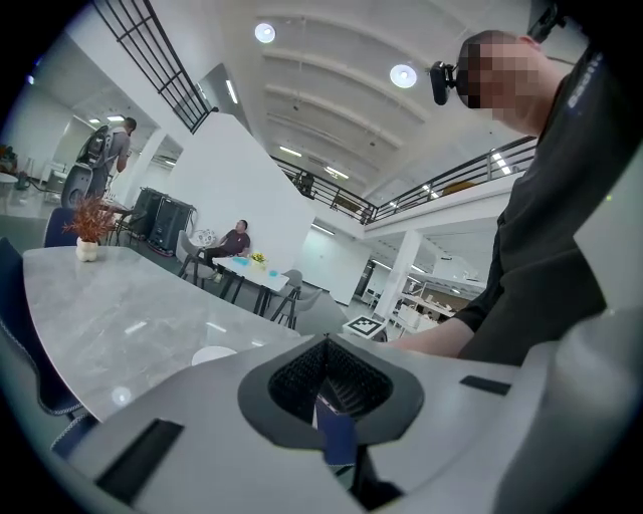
seated person pixel: column 238, row 240
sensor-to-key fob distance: not in frame
